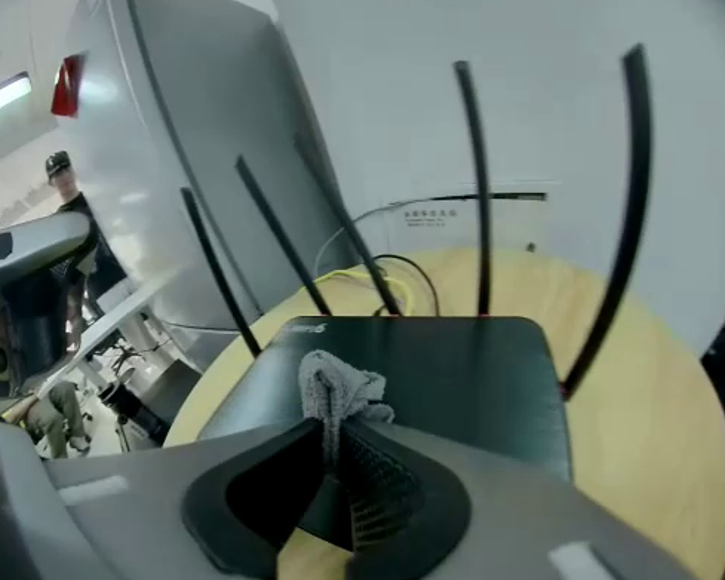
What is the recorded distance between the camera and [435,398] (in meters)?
0.119

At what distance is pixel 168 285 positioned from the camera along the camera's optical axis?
39.2 centimetres

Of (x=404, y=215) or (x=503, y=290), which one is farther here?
(x=404, y=215)

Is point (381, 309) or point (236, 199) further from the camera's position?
point (236, 199)

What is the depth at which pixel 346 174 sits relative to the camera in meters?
0.437

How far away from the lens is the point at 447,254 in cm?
35.7

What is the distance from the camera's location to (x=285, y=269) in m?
0.484

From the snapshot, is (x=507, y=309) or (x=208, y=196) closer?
(x=507, y=309)

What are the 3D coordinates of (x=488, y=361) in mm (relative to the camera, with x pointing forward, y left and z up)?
(130, -81, -44)

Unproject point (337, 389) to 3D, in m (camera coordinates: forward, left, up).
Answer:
(0.097, 0.011, -0.046)

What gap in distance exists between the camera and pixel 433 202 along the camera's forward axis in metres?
0.376

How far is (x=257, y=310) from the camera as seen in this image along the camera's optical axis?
0.395 m

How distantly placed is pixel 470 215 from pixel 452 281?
138mm

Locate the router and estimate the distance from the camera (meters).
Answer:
(473,376), 0.125 meters

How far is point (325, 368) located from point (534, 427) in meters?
0.112

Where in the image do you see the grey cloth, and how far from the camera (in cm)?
[337, 379], 9.9 cm

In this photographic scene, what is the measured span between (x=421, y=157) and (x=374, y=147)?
0.089 metres

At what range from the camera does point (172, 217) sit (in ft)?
0.886

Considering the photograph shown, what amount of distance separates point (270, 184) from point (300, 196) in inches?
4.31

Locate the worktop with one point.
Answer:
(659, 426)
